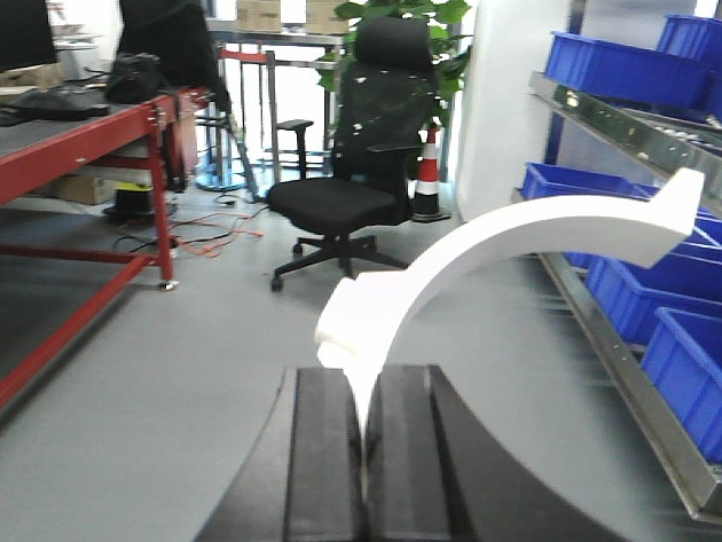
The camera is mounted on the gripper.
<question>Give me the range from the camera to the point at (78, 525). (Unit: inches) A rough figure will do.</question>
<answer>About 53 in</answer>
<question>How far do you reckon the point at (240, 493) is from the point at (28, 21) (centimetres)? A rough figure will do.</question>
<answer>About 206 cm</answer>
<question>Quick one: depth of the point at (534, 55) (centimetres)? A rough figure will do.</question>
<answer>About 265 cm</answer>
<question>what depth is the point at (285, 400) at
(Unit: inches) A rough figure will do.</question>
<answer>About 4 in</answer>
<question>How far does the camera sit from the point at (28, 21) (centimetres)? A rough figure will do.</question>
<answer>About 171 cm</answer>
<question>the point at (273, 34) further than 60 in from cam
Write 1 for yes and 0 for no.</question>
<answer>1</answer>
